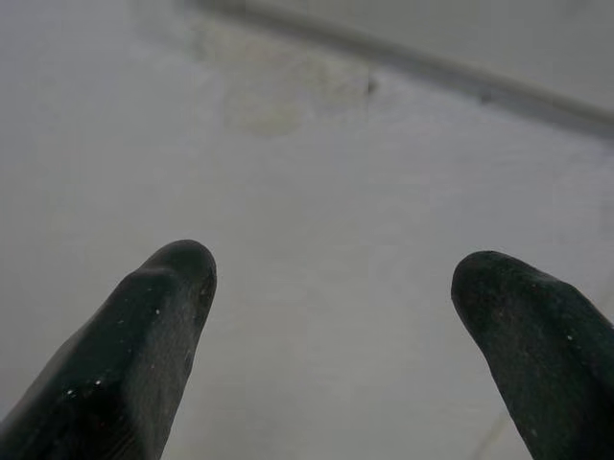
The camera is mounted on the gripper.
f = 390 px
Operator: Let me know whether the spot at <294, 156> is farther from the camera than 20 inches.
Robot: No.
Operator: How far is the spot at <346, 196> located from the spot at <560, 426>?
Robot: Around 6.7 inches.
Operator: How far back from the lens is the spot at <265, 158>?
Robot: 8.6 inches or so.
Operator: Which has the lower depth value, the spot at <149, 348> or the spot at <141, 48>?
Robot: The spot at <149, 348> is closer.
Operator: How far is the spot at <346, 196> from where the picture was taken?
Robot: 8.9 inches or so.
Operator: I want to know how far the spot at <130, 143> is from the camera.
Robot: Depth: 8.6 inches.
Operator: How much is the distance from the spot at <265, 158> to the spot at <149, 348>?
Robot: I get 6.5 inches.
